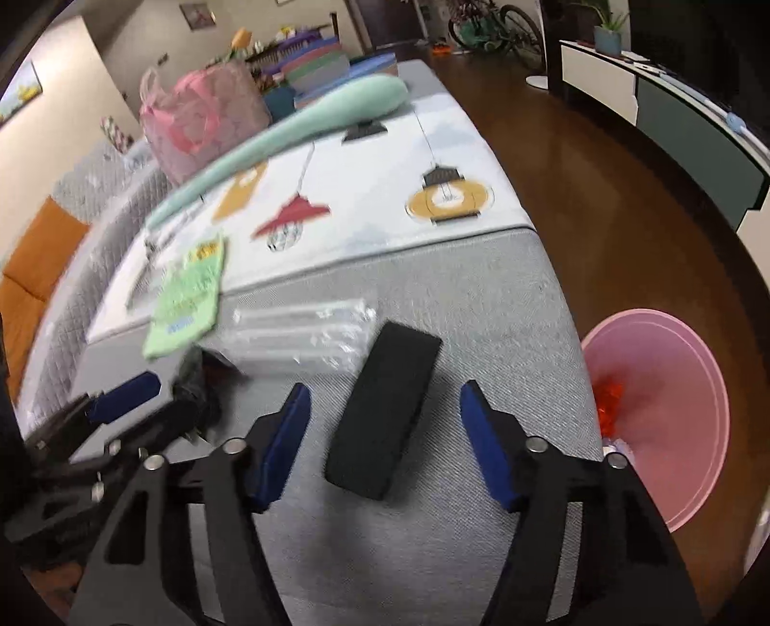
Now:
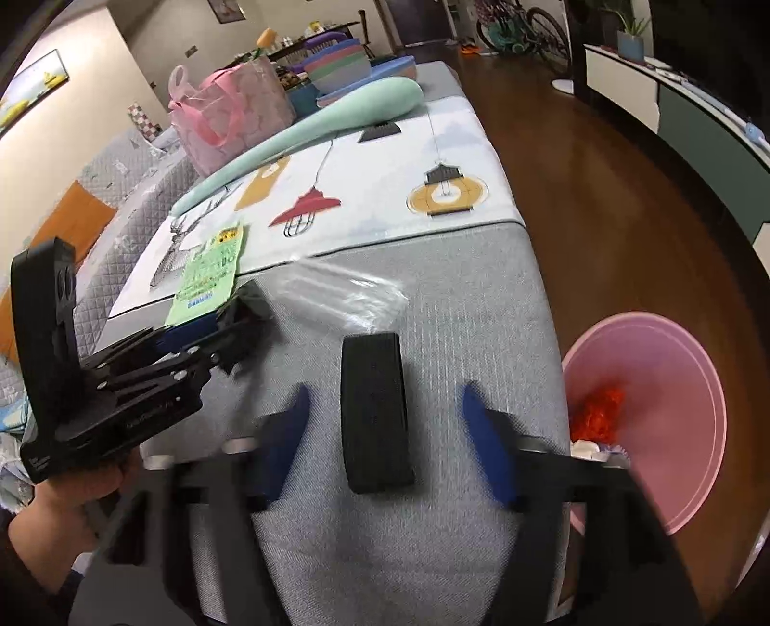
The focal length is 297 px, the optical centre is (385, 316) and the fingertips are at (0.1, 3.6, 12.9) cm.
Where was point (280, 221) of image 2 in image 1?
[264, 233]
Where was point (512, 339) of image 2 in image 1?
[538, 356]
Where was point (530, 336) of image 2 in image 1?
[555, 349]
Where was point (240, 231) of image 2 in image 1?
[220, 245]
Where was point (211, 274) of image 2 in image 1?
[192, 296]
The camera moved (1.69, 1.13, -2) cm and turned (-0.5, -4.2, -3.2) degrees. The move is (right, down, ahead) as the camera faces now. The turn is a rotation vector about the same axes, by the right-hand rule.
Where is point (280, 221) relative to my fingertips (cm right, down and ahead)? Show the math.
Same point in image 1: (264, 233)
Lens distortion: too large to triangulate
Depth by eye: about 26.8 cm
Right of the camera: about -10.2 cm
Down from the camera: about -9.4 cm
Offset = (right, down, depth) - fingertips = (-10.2, -9.4, 26.8) - (0.1, 3.6, 12.9) = (-10.3, -13.0, 13.9) cm
Between the fingers? no
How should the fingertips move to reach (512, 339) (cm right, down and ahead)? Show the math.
Same point in image 1: (538, 356)
Lens distortion: too large to triangulate
Depth by eye: about 14.0 cm
Right of the camera: about 6.4 cm
Down from the camera: about 1.2 cm
Offset = (right, down, depth) - fingertips = (6.4, 1.2, 14.0) - (0.1, 3.6, 12.9) = (6.3, -2.4, 1.1) cm
Between the fingers? no
